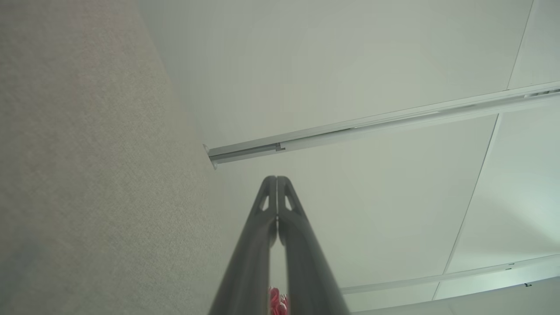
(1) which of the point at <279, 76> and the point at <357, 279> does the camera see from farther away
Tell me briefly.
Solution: The farther one is the point at <357, 279>.
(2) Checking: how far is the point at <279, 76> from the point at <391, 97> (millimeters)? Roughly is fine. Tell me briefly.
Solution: About 339 mm.
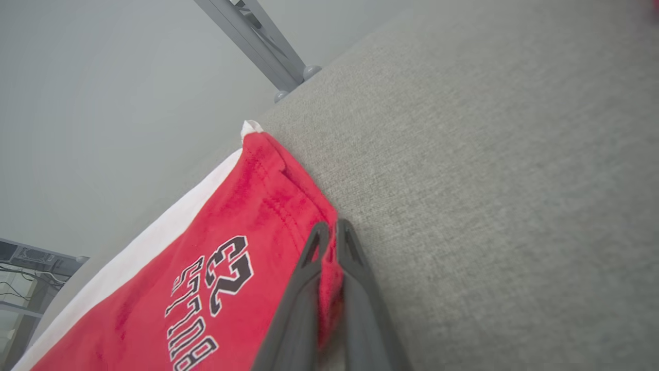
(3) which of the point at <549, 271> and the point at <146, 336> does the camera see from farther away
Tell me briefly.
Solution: The farther one is the point at <146, 336>.
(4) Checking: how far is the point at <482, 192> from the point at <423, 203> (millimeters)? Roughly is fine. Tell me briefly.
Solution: About 22 mm.
